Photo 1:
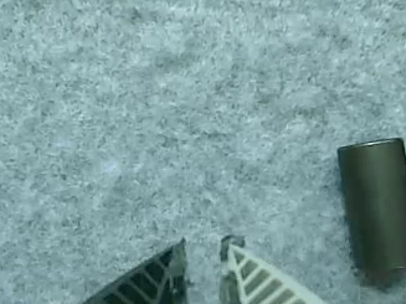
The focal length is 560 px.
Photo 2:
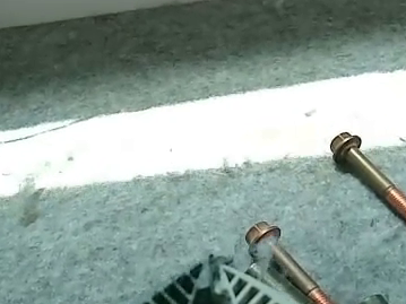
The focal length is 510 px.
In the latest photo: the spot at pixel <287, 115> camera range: 0.343 m
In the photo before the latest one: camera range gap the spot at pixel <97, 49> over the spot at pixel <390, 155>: 0.023 m
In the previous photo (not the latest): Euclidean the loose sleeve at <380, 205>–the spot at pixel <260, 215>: 0.034 m
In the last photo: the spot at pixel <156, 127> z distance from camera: 0.348 m
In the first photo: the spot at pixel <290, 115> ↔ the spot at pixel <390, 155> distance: 0.031 m
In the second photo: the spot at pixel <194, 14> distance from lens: 0.450 m
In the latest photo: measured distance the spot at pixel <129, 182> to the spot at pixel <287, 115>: 0.115 m
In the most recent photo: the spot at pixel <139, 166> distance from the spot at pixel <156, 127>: 0.038 m
